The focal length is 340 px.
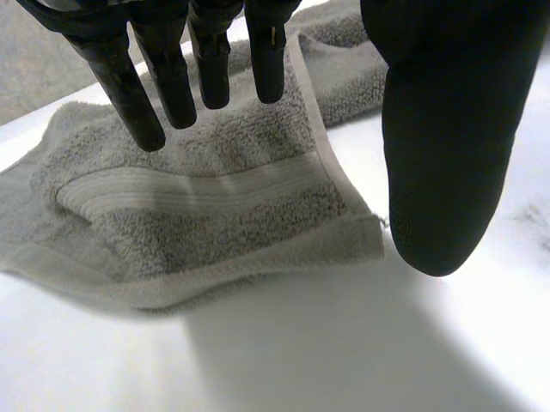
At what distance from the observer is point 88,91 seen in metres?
0.576

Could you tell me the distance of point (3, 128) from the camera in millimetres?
567

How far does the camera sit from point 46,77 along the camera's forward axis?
1.896 feet

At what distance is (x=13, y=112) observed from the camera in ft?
1.913

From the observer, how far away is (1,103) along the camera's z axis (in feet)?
1.871
